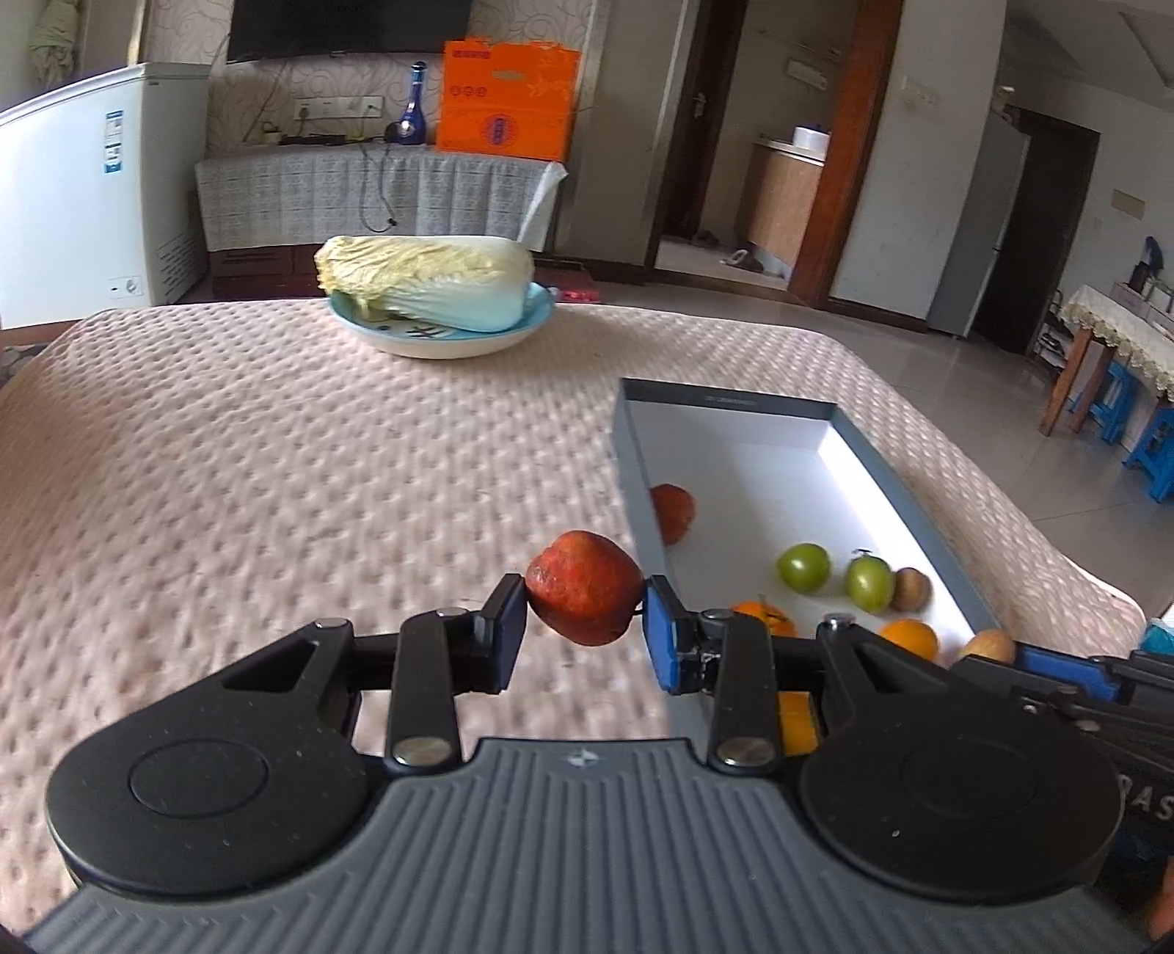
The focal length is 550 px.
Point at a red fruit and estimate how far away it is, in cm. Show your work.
Location: (584, 588)
Edges: (537, 555), (632, 618)
Apparent size = √((632 − 537)² + (618 − 555)²) = 114 px
Actual size ≈ 3.0 cm
Distance = focal length × actual size ÷ apparent size = 550 × 3.0 ÷ 114 = 14.5 cm
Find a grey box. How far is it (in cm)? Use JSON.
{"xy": [633, 456], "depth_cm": 29.3}
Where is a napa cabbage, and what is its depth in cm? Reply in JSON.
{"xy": [430, 279], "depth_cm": 41.8}
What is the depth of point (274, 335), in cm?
41.7
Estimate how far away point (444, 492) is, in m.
0.30
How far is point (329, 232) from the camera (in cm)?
150.0
